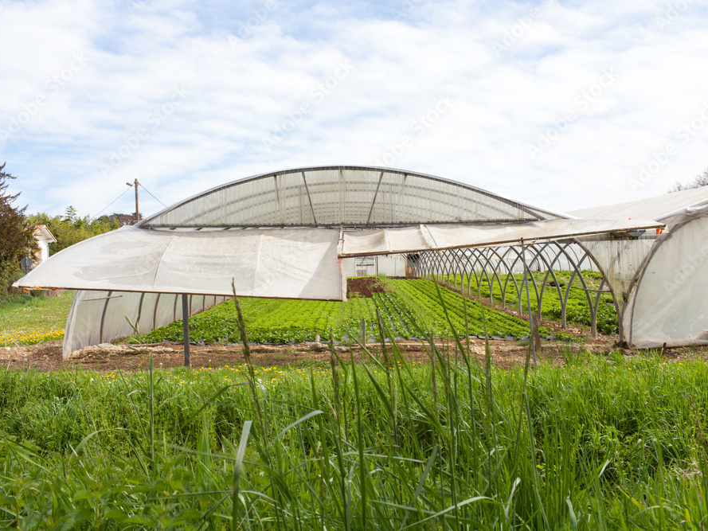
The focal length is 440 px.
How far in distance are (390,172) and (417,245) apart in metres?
2.94

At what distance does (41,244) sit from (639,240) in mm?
46245

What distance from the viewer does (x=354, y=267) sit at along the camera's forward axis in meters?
37.1

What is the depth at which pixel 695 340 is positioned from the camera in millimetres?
9385

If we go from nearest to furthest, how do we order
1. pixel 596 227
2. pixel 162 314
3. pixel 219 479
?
pixel 219 479, pixel 596 227, pixel 162 314

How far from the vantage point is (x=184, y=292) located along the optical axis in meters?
8.46

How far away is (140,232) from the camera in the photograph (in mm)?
10457

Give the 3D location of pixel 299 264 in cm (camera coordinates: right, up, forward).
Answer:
(-110, 2, 874)

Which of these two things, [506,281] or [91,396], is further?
[506,281]

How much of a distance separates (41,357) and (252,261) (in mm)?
5278

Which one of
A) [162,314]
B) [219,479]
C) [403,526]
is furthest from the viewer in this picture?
[162,314]

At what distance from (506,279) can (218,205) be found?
986 cm

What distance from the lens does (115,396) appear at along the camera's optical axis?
432cm

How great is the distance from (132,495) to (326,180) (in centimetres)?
934

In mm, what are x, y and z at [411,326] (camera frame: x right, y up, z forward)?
(160, -171, 1224)

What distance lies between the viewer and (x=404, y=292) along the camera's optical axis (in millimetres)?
959

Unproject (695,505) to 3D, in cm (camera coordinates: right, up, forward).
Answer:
(127, -89, 163)

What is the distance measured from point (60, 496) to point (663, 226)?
8.17 meters

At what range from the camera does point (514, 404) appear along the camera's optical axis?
9.60ft

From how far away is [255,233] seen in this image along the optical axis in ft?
32.8

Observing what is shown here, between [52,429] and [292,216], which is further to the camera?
[292,216]

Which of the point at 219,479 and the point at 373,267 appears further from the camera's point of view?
the point at 373,267

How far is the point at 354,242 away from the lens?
9.16 m
